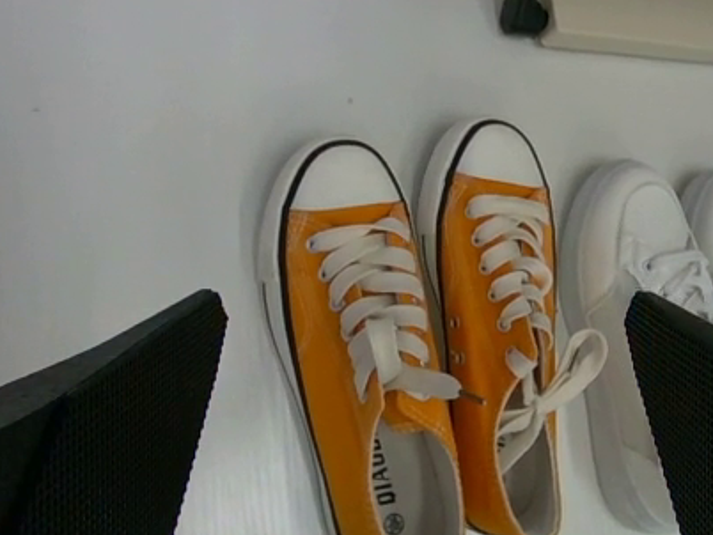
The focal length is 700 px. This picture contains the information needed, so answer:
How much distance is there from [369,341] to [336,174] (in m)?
0.098

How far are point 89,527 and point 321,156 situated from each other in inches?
11.85

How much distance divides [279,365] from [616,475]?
0.721 feet

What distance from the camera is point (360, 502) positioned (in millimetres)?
351

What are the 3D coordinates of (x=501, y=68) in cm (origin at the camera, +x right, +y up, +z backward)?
(10.1, 13.9, -47.1)

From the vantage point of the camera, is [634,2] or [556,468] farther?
[634,2]

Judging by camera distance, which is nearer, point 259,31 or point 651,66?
point 259,31

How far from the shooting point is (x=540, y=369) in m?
0.372

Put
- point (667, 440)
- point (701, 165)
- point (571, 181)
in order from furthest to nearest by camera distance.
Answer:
point (701, 165) → point (571, 181) → point (667, 440)

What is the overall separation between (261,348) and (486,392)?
127mm

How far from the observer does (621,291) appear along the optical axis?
0.419m

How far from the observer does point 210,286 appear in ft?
1.308

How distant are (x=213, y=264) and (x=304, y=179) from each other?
71mm

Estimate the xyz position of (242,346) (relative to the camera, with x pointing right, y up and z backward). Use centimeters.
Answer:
(-6.2, -4.3, -39.8)

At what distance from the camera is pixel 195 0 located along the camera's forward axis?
42.1 cm

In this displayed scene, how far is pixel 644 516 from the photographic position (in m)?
0.419

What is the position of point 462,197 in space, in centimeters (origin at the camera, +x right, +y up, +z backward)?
(6.2, 4.1, -40.3)

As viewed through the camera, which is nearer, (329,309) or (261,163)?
(329,309)

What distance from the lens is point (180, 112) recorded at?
0.409 metres

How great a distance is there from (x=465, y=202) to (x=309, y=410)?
14.5cm

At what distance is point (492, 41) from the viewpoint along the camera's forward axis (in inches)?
18.62

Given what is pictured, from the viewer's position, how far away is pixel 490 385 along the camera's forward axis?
37.2 centimetres

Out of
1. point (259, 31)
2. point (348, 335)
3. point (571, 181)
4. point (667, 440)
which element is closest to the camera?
point (667, 440)
